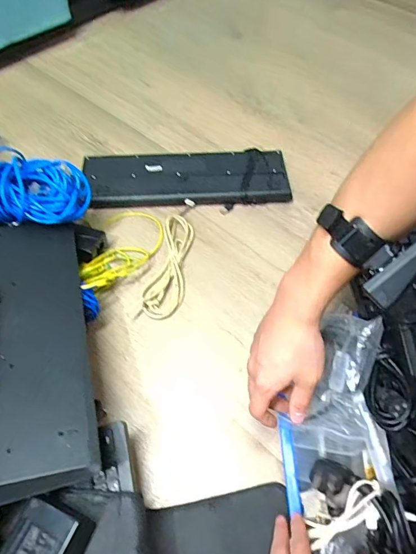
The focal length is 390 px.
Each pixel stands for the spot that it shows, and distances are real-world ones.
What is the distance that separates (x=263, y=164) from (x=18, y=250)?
50.7 cm

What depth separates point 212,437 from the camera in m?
0.590

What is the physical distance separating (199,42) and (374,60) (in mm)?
529

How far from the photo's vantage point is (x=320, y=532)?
16.69 inches

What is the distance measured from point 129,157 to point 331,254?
610mm

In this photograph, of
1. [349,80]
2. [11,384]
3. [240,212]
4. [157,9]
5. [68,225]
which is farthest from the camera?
[157,9]

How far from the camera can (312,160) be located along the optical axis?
890 millimetres

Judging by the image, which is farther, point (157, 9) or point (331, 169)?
point (157, 9)

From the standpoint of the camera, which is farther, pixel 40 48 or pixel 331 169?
pixel 40 48

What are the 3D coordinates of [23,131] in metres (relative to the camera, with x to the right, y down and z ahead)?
(-0.429, -0.340, 0.919)

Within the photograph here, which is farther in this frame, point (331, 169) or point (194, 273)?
point (331, 169)

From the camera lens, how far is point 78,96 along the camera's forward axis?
998mm

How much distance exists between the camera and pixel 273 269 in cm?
73.4

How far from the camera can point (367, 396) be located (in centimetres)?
46.1

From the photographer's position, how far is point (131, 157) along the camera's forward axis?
85.4 centimetres

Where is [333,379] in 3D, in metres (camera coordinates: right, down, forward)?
(0.157, 0.128, 0.491)

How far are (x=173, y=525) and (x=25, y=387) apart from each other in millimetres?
255

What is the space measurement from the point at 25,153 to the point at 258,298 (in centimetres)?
61.5

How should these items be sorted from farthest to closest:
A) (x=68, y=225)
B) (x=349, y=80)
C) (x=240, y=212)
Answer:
(x=349, y=80), (x=240, y=212), (x=68, y=225)

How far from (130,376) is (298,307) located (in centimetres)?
34.1

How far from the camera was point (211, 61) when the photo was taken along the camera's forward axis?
104.1 cm

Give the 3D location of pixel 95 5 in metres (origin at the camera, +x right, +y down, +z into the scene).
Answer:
(-0.335, -0.805, 1.170)

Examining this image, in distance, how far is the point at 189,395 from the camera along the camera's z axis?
0.619m
